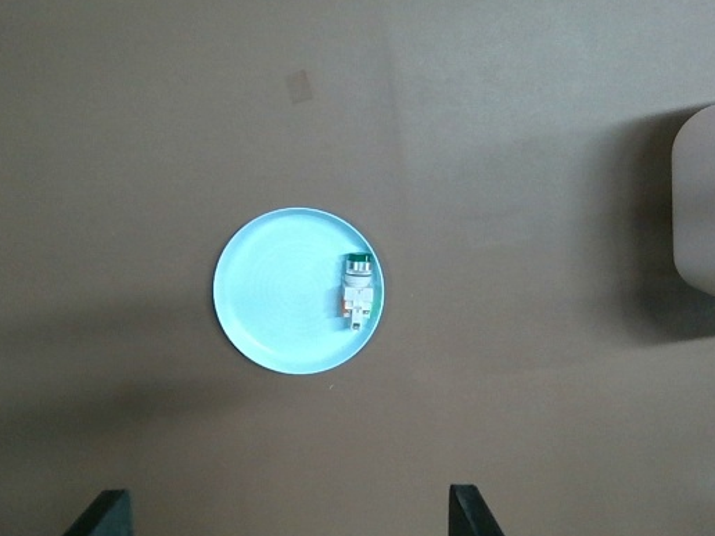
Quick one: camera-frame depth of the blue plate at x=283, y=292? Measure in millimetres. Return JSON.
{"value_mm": 593}
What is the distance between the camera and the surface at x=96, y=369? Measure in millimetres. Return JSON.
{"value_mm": 594}
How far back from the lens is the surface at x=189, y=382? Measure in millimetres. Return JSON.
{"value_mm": 605}
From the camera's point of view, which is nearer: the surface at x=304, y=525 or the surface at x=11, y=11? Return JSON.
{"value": "surface at x=11, y=11"}
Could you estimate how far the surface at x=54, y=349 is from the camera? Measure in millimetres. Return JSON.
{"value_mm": 587}
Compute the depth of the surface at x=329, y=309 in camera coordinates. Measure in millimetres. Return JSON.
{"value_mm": 600}
